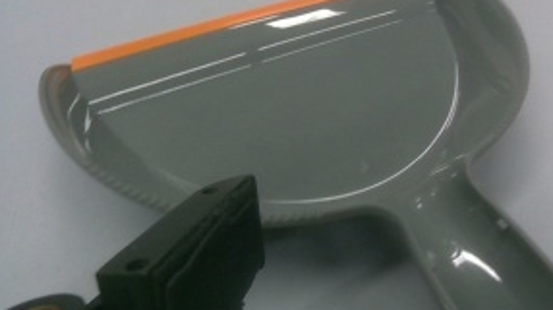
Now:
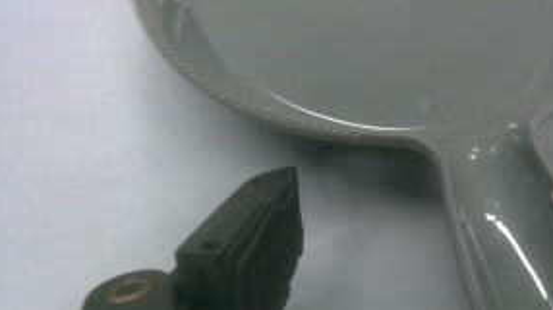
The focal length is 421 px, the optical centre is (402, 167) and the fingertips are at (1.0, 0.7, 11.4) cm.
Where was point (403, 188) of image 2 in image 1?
[357, 259]
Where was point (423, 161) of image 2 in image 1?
[376, 226]
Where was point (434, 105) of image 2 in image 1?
[371, 165]
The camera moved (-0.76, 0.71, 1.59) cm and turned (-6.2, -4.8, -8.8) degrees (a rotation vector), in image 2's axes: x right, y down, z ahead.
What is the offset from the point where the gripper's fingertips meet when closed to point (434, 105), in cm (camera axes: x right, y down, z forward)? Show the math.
Same point in image 1: (371, 165)
Lens distortion: small
Without the rotation = (371, 165) rotated by (6.2, 4.8, 8.8) degrees = (410, 117)
Shift in x = 410 - 434 = -24 px
Pixels from centre = 410 - 402 = 8 px
Depth = (focal length * move right - pixels from centre * move ahead) / shift = (421 * (-0.76) - 8 * 1.59) / (-24) = (-319.96 - 12.72) / (-24) = -332.68 / (-24) = 13.9 cm
Right of the camera = (x - centre x) * depth / focal length = (434 - 402) * 13.9 / 421 = 1.1 cm
Down from the camera = (y - centre y) * depth / focal length = (105 - 167) * 13.9 / 421 = -2.0 cm
Offset = (right, down, depth) - fingertips = (1.1, -2.0, 13.9) - (1.0, 0.7, 11.4) = (0.1, -2.7, 2.5) cm
Between the fingers? no
